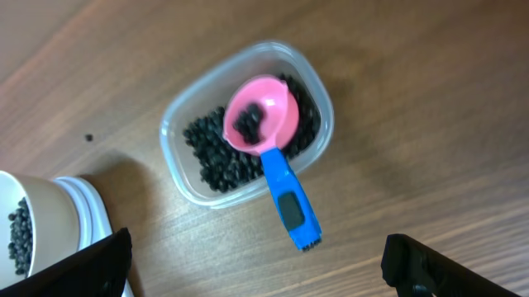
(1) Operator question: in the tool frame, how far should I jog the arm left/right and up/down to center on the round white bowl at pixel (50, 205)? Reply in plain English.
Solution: The sideways and vertical offset from the gripper's axis to the round white bowl at pixel (50, 205) is 0.247m to the left and 0.118m down.
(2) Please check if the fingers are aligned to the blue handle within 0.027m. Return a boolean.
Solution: false
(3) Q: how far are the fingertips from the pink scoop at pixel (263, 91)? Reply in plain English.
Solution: Approximately 0.195m.
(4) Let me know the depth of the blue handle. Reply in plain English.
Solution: About 0.194m.
